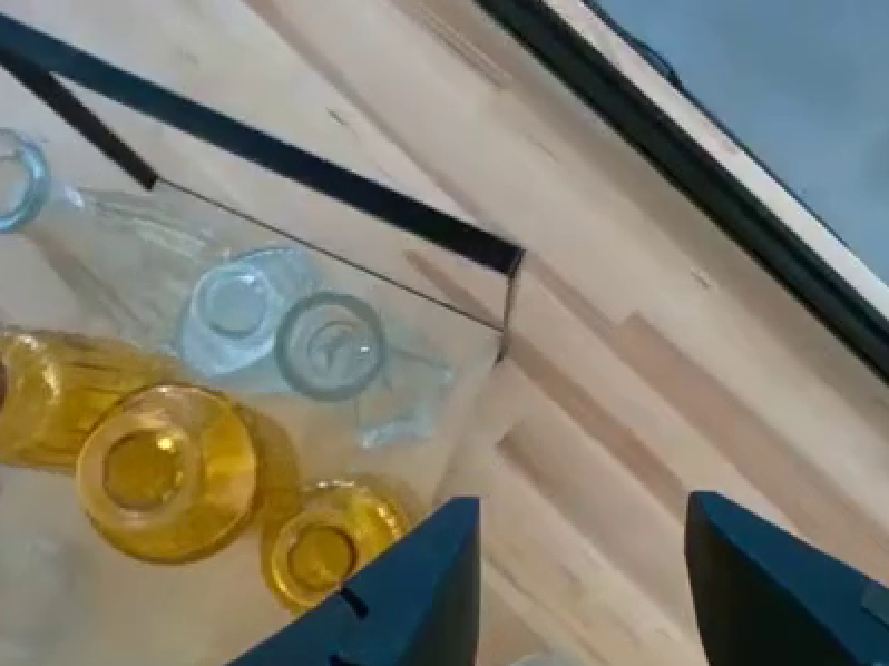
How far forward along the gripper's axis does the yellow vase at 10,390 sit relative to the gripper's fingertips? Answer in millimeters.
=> Close to 146 millimeters.
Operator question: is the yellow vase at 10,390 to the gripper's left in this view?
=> yep
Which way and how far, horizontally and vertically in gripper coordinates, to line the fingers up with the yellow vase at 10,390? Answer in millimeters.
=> The gripper should go 193 millimeters to the left and 31 millimeters down.
